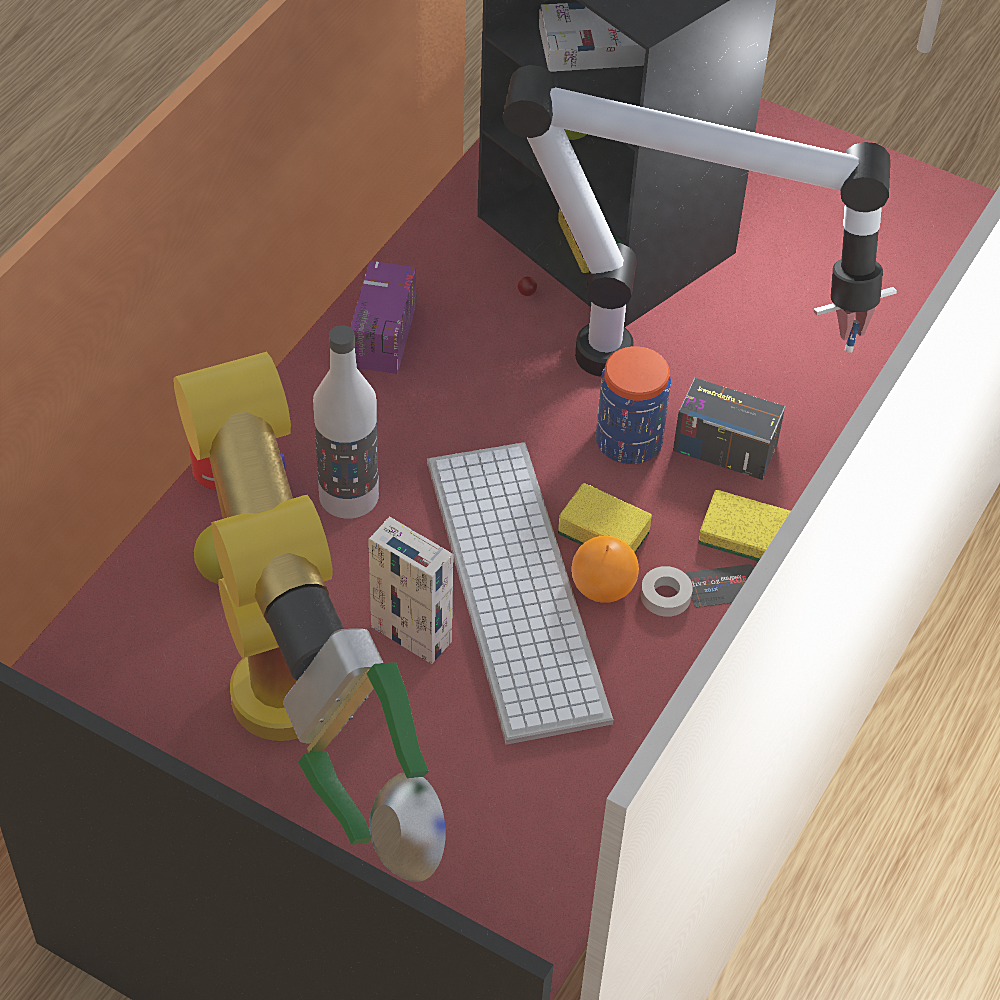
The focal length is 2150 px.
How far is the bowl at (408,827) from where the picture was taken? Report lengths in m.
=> Approx. 2.00 m.
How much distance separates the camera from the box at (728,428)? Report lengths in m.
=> Approx. 2.72 m.
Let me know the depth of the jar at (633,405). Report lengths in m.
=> Approx. 2.68 m.
